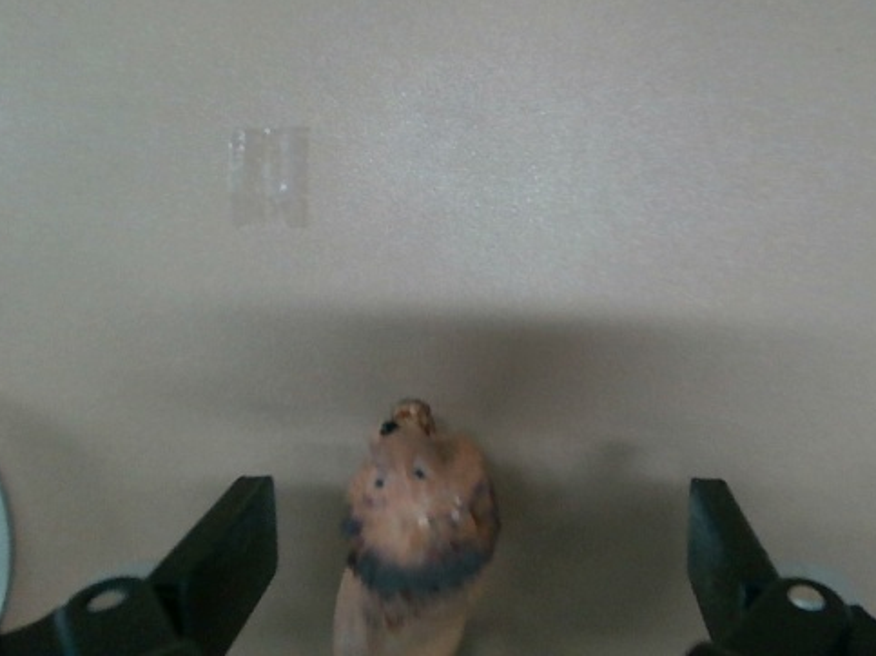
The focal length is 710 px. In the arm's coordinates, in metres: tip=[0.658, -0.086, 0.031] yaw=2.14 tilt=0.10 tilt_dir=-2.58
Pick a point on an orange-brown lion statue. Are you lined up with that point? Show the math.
Orange-brown lion statue: pixel (416, 528)
Spot straight below the gripper: (483, 494)
Gap right in the image ~ -0.011 m
Gap up in the image ~ 0.006 m (measured in the arm's xy plane; from this camera angle, the point appears below the landing spot)
Image right, in the arm's axes = (cos(yaw), sin(yaw)) = (cos(2.14), sin(2.14)) = (-0.539, 0.842)
Image up, in the arm's axes = (-sin(yaw), cos(yaw)) = (-0.842, -0.539)
Move = gap right * image right + gap up * image up = -0.011 * (-0.539, 0.842) + 0.006 * (-0.842, -0.539) = (0.001, -0.012) m
Goal = tip + move = (0.658, -0.086) + (0.001, -0.012) = (0.659, -0.098) m
Distance to move = sqrt(0.001**2 + (-0.012)**2) = 0.012 m
Lined up (within 0.02 m)? 0.012 < 0.02, so yes
